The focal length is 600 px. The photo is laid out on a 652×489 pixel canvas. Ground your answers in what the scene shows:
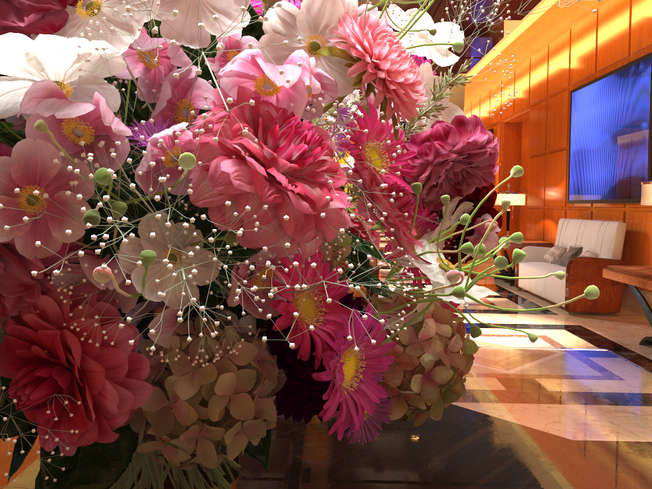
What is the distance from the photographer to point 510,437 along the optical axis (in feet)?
2.78

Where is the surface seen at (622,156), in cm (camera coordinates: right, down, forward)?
(313, -93, 632)

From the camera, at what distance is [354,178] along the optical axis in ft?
1.44

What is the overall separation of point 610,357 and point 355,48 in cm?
114

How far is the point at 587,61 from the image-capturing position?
24.0 feet

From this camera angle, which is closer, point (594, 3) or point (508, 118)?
point (594, 3)

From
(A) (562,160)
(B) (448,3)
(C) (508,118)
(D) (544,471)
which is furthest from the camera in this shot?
(C) (508,118)

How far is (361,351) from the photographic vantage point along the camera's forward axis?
1.40 ft

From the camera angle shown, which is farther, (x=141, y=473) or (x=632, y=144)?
(x=632, y=144)

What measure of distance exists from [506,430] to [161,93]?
0.71 meters

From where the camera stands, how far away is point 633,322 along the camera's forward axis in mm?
5668

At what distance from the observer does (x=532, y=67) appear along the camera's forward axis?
9304mm

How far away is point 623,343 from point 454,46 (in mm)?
4970

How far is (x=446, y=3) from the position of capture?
21.1ft

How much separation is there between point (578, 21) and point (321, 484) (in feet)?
27.1

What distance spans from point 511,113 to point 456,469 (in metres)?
10.4

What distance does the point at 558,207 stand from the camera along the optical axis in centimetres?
829

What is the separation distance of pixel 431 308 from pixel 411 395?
0.08 m

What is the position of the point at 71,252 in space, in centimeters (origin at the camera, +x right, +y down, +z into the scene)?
(-15, 1, 36)

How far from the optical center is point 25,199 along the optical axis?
33 cm

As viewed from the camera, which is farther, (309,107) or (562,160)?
(562,160)

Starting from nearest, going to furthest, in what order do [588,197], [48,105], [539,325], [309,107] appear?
[48,105]
[309,107]
[539,325]
[588,197]

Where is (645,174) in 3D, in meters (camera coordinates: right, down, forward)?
(3.12, -0.68, 5.84)
